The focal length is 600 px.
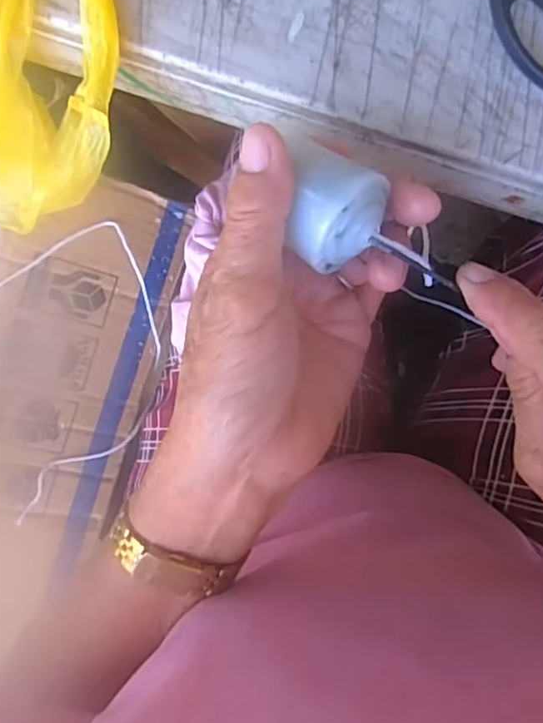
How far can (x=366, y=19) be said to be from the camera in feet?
0.745

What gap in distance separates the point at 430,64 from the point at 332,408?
0.142 meters

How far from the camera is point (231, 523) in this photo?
22.2cm

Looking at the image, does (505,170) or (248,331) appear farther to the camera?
(505,170)

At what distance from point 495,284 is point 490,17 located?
0.114 metres

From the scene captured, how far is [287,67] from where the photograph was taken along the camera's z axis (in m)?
0.230

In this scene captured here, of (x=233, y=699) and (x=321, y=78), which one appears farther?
(x=321, y=78)

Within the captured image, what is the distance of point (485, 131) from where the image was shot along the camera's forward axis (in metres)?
0.232

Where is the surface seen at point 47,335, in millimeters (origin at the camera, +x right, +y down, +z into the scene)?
(-149, -19, 402)

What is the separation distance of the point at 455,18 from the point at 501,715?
0.246 m

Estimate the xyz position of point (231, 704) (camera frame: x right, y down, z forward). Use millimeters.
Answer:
(-12, 108, 199)

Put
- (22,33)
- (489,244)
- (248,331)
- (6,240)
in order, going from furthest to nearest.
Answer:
(489,244) → (6,240) → (22,33) → (248,331)

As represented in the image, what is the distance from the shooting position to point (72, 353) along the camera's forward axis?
16.13 inches

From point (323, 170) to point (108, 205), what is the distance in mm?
251

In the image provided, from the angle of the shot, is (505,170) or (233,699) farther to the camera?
(505,170)

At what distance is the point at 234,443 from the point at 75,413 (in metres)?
0.251

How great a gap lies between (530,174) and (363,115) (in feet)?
0.235

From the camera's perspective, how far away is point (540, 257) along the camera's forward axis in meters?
0.424

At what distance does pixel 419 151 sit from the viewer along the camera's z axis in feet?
0.793

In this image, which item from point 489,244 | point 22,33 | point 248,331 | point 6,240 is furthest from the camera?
point 489,244

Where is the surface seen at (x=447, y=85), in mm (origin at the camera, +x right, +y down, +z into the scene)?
(71, -111, 230)

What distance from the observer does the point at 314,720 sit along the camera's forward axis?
18.7cm

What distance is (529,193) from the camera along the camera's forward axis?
0.245m
